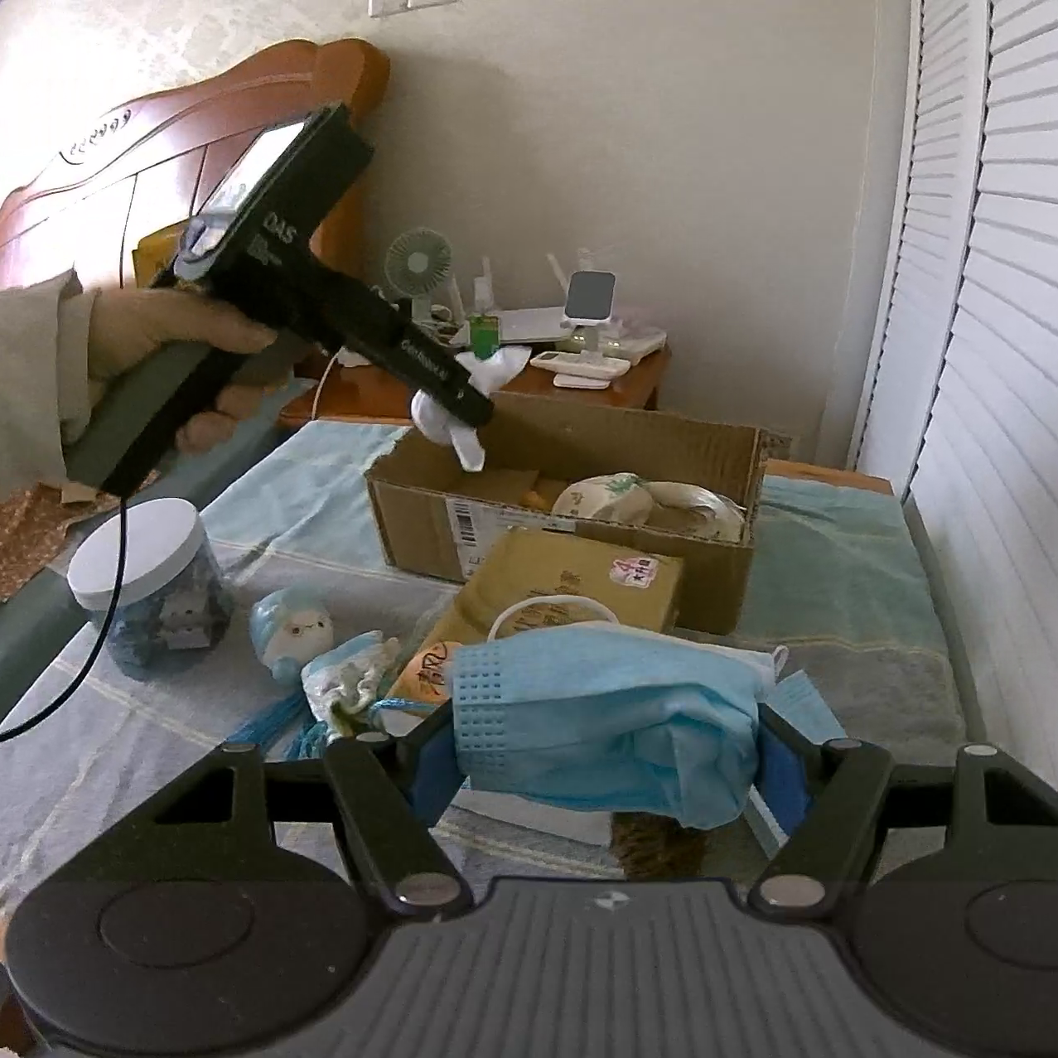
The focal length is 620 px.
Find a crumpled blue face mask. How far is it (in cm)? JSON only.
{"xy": [608, 713], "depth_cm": 11.5}
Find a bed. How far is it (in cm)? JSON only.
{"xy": [842, 573], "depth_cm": 38.4}
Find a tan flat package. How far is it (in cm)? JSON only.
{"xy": [575, 590], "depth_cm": 27.8}
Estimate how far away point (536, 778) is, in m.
0.117
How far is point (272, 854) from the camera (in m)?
0.057
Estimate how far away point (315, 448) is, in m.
0.528
